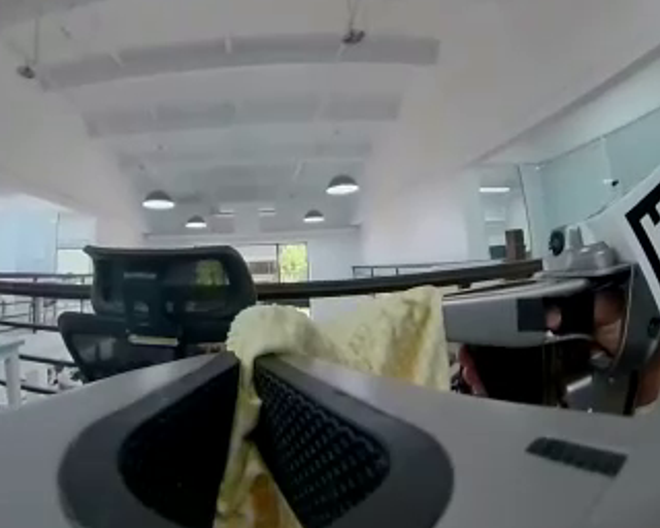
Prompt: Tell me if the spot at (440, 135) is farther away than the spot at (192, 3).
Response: Yes.

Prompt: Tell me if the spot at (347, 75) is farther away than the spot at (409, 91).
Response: No.

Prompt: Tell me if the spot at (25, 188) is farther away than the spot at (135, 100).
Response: No.

